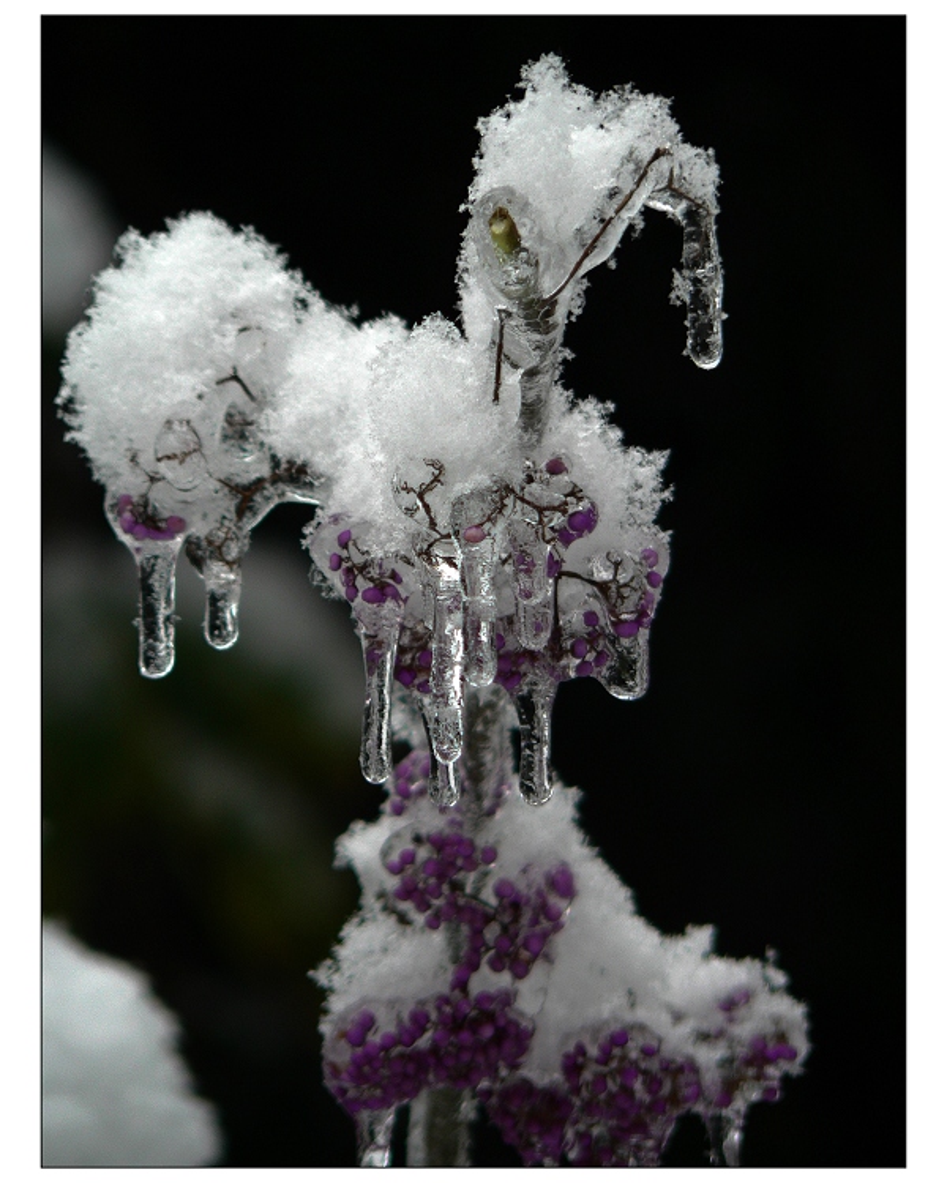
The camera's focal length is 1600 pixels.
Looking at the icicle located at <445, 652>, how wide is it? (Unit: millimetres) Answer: 5 mm
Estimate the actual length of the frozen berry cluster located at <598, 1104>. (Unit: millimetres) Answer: 37 mm
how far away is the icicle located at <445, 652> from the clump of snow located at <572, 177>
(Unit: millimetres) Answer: 72 mm
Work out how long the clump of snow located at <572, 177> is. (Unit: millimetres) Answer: 37 mm
